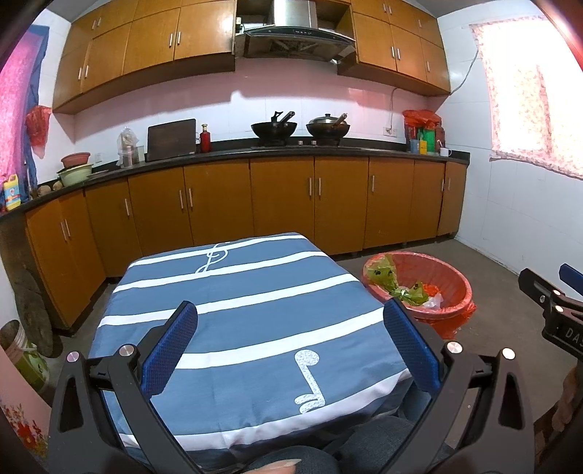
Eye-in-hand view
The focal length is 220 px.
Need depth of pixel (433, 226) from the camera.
5.4 feet
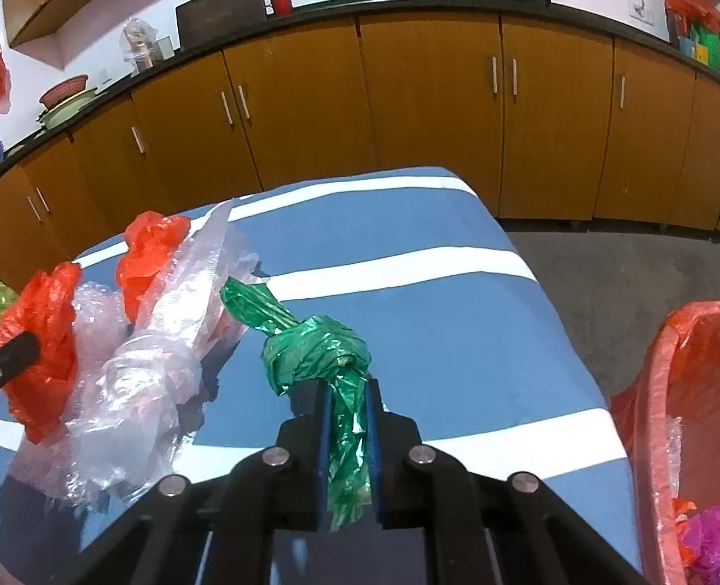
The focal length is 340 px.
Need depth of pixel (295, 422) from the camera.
0.3 feet
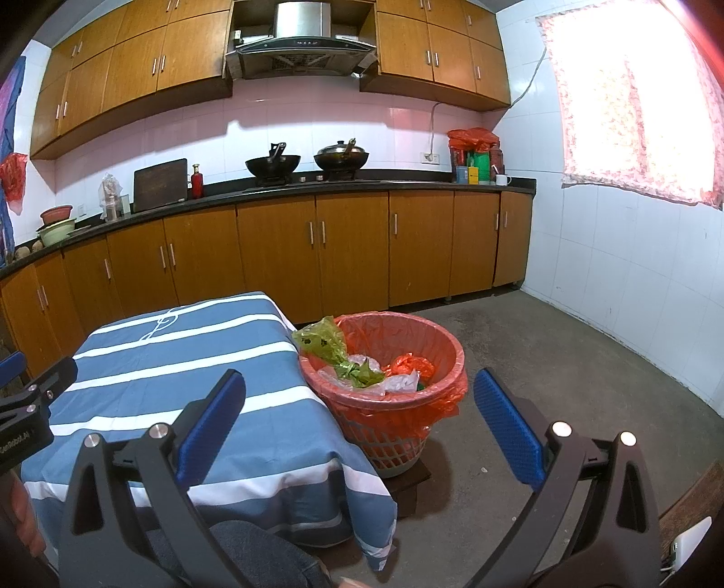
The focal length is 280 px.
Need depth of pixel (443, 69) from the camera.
4.4 feet
